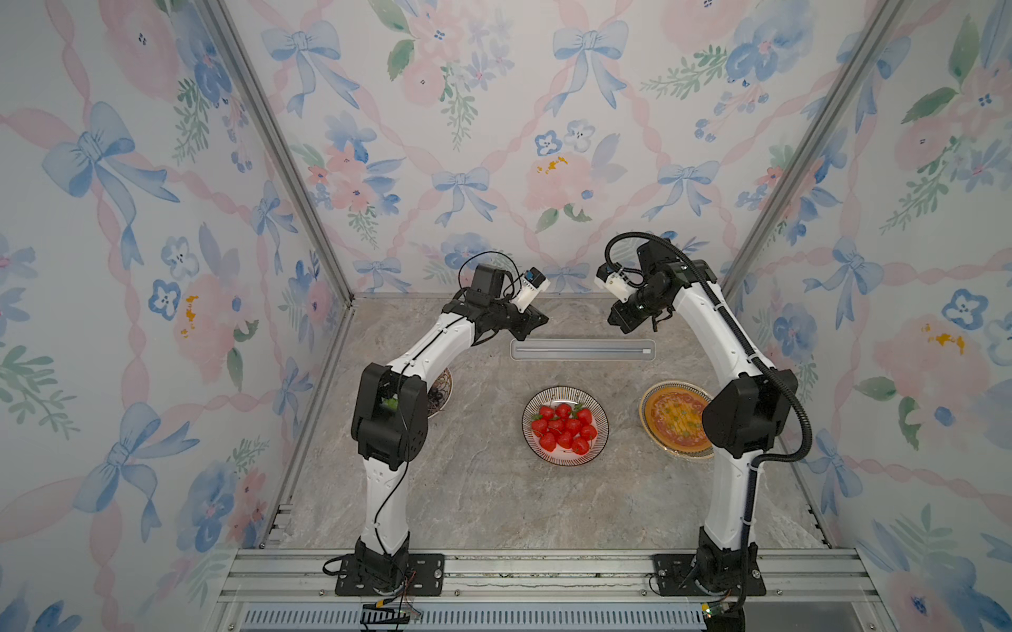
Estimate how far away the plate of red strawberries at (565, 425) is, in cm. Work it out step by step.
Physical span ≈ 19.2 cm
Edges: (536, 396), (594, 454)
Apparent span = √((594 - 536)² + (454 - 396)²) = 82 px
Focal length ≈ 390 px
Depth = focal length × physical span / apparent span = 390 × 19.2 / 82 = 91.3 cm
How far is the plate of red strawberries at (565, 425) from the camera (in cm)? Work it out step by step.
Physical span ≈ 20.2 cm
Edges: (536, 454), (594, 396)
Apparent span = √((594 - 536)² + (454 - 396)²) = 82 px
Depth = focal length × physical span / apparent span = 390 × 20.2 / 82 = 96.1 cm
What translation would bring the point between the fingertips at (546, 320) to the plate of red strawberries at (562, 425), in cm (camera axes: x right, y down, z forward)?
3.9, 24.7, 0.7
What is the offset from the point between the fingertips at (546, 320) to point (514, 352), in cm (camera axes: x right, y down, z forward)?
-7.5, 7.7, 4.7
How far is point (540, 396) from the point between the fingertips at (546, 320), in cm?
19.6
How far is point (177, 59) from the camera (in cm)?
64.3
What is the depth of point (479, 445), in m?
0.933
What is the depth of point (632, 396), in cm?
101.4
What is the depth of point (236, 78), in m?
0.766
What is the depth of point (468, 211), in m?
1.049
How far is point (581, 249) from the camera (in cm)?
114.3
